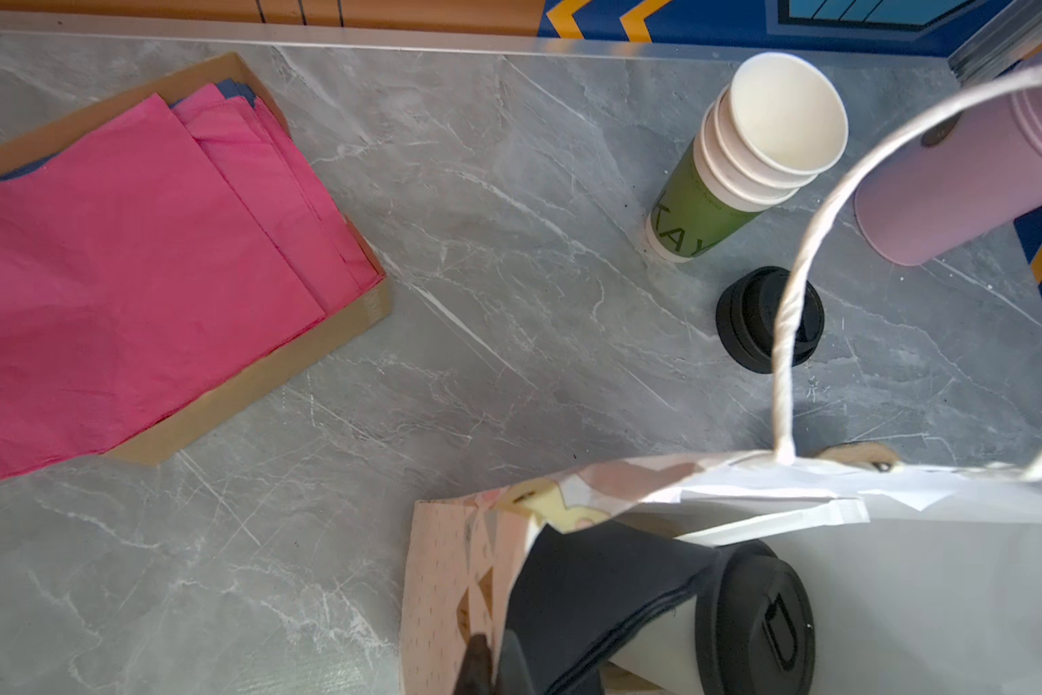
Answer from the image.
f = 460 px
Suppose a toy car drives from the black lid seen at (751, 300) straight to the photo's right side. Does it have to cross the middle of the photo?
no

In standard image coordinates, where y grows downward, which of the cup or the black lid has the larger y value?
the black lid

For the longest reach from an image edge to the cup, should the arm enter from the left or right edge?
left

